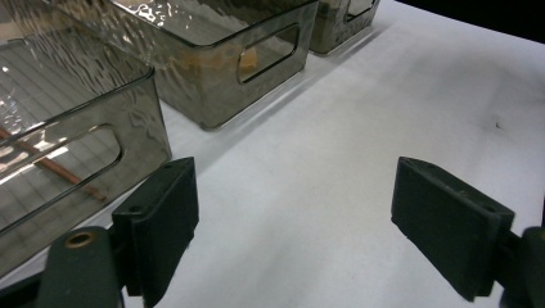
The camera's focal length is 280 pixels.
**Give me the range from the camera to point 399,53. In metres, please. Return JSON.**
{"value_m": 0.368}

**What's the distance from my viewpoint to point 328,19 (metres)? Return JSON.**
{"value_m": 0.309}

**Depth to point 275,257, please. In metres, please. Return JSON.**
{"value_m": 0.171}

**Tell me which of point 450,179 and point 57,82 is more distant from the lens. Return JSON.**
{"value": "point 57,82"}

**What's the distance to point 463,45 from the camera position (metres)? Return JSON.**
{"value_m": 0.406}

